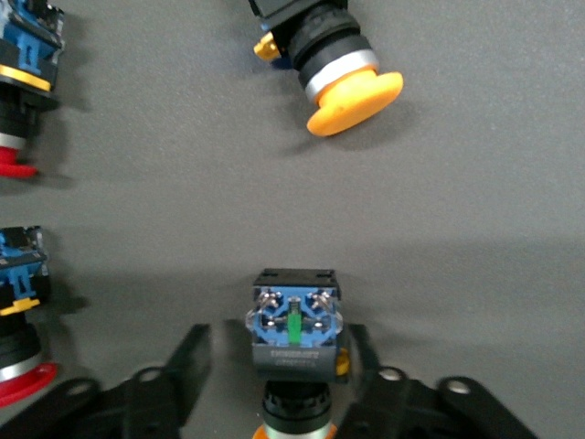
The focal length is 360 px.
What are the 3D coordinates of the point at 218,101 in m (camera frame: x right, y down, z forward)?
(-0.033, -0.052, 0.155)

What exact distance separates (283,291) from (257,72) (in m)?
0.093

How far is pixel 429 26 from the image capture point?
14.5 centimetres

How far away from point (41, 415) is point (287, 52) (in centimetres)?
14.2

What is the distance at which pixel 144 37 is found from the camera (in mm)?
155

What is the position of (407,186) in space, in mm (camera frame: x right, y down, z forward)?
(48, -15, 153)

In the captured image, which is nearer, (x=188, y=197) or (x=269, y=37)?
(x=269, y=37)

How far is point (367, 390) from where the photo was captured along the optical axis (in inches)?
4.13

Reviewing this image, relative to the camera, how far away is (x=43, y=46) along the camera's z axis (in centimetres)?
14.7

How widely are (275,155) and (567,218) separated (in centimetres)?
12.7

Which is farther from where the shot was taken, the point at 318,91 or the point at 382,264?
the point at 382,264

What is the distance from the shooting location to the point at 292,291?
0.449ft

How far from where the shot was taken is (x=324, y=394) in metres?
0.145

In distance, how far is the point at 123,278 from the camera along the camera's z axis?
0.551ft

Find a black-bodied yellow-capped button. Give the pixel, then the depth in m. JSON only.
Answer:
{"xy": [295, 337], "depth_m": 0.134}

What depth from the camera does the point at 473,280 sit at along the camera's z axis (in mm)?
155

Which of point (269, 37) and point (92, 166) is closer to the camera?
point (269, 37)

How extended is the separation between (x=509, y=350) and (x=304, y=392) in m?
0.094
